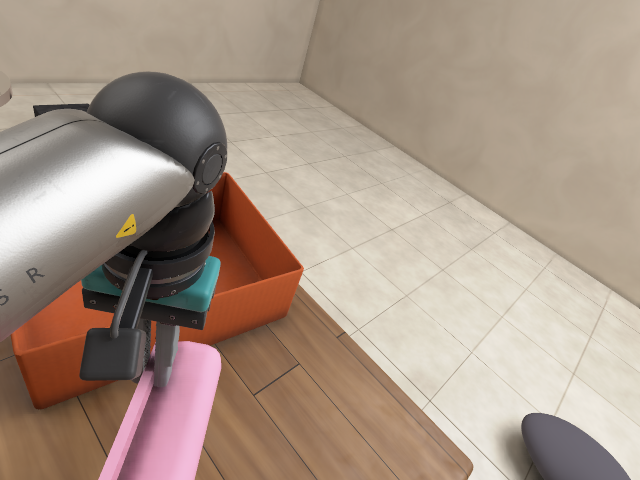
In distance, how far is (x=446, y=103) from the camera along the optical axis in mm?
3181

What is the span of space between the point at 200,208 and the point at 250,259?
52.3 cm

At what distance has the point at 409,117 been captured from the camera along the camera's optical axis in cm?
345.1

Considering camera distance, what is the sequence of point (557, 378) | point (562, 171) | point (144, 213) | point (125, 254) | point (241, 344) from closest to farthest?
point (144, 213)
point (125, 254)
point (241, 344)
point (557, 378)
point (562, 171)

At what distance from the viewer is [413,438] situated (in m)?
0.555

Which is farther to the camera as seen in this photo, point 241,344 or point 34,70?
point 34,70

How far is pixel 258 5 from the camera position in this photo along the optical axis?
335.2cm

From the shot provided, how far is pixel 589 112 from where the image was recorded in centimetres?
253.6

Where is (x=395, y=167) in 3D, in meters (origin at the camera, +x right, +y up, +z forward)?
(0.657, 0.631, 3.268)

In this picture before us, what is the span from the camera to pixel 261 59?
3.727m

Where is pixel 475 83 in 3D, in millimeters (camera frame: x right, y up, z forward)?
(1233, 1241, 2979)

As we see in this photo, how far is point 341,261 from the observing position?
2096 mm

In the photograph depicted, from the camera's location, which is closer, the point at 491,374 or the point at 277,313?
the point at 277,313

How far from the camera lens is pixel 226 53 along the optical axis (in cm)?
342.9

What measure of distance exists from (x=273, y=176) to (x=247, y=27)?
1.749 meters

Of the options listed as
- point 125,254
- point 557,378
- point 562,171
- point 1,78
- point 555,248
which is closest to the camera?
point 125,254

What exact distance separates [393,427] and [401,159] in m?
3.121

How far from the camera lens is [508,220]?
3102mm

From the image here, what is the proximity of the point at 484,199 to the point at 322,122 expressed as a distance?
5.310 ft

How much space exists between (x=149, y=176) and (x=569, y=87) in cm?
316.7

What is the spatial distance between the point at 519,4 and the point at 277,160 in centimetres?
202.1

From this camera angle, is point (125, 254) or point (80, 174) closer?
point (80, 174)

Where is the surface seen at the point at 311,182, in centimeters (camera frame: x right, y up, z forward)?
(-6.0, 40.7, 265.7)
